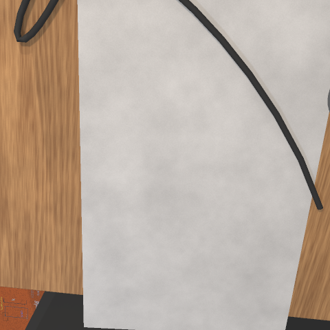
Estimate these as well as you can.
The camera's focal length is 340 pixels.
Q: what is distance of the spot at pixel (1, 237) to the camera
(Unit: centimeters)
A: 35.7 cm.
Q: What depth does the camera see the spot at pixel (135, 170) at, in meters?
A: 0.334 m.
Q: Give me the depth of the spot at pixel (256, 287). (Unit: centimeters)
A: 37.4 cm.
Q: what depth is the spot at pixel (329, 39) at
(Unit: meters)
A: 0.297 m.
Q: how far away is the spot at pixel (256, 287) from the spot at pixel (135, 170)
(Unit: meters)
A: 0.186 m.
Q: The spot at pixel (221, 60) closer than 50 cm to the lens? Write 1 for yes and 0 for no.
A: 1
